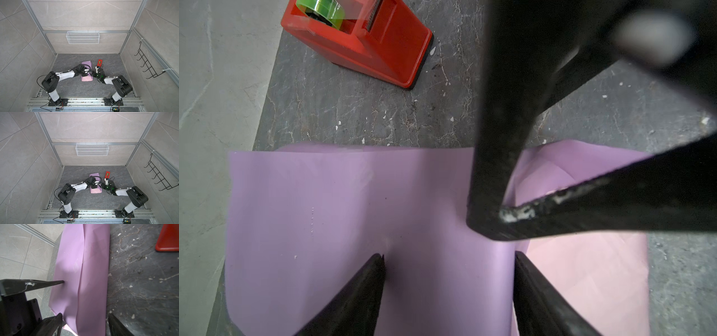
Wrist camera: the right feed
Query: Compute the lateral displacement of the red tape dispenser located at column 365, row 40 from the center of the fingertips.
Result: 6.4 centimetres to the left.
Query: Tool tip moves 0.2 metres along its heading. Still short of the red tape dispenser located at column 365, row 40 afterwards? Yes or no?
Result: No.
